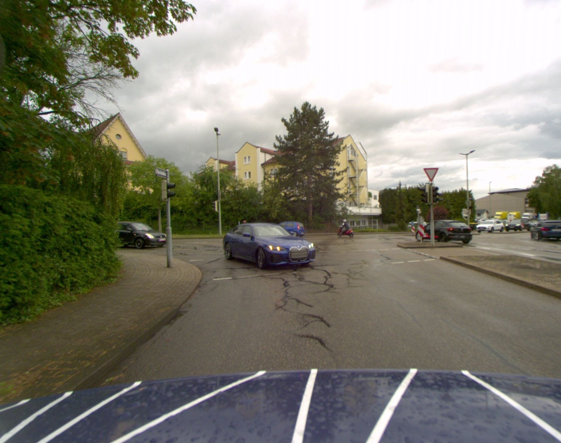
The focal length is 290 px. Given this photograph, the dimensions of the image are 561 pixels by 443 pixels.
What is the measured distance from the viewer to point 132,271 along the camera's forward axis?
9.79 metres

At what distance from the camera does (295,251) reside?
29.7ft

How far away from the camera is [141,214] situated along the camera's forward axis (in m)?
38.8

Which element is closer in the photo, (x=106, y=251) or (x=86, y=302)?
(x=86, y=302)

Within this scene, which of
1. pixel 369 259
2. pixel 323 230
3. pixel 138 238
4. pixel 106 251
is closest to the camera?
pixel 106 251

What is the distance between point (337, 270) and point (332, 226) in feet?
96.5

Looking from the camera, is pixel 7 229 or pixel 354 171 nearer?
pixel 7 229

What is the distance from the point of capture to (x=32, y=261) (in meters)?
5.29

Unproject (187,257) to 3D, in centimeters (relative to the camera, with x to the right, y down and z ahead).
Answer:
(-412, 163, 1404)

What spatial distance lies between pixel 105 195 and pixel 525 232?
1633 inches

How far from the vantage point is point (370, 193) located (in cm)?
6802

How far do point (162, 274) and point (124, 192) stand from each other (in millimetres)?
2812

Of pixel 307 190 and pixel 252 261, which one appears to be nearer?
pixel 252 261

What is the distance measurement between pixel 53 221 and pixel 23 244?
89 centimetres

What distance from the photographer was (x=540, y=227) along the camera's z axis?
56.5 ft

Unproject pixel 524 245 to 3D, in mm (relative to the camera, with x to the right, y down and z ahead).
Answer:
(13885, 1344, 15059)

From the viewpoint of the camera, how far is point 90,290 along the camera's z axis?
686 cm

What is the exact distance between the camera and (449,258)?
10686mm

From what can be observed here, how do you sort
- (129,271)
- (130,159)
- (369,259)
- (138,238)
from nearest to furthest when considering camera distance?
1. (129,271)
2. (369,259)
3. (138,238)
4. (130,159)

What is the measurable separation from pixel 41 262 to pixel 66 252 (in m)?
0.67

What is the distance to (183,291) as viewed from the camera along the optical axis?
7132 mm

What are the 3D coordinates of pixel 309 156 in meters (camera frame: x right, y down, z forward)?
(3.70, -7.69, 34.35)

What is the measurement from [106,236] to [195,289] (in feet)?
7.93
